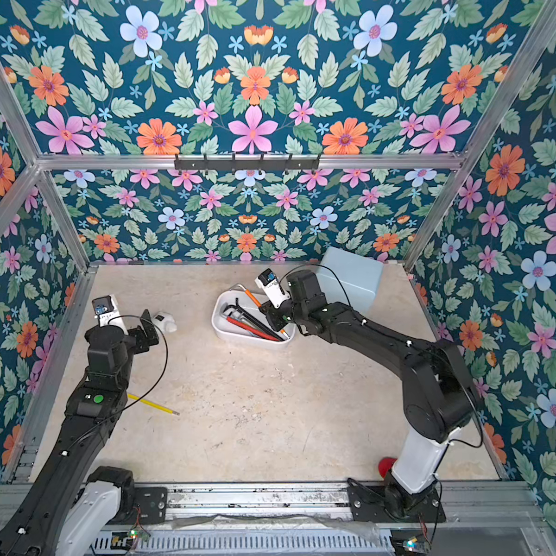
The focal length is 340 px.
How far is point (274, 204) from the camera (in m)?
1.082
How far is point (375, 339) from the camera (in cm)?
59.1
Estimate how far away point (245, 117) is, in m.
0.871
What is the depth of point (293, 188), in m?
1.038
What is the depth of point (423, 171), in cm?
98.8
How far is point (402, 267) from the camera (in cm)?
122.8
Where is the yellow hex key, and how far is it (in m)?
(170, 411), 0.895 m
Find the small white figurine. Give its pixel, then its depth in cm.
(164, 320), 102.8 cm
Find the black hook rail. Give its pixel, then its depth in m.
(243, 161), 0.936 m
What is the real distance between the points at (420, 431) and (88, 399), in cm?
52.8
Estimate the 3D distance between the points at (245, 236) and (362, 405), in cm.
63.9
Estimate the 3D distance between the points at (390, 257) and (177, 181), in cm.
81.1
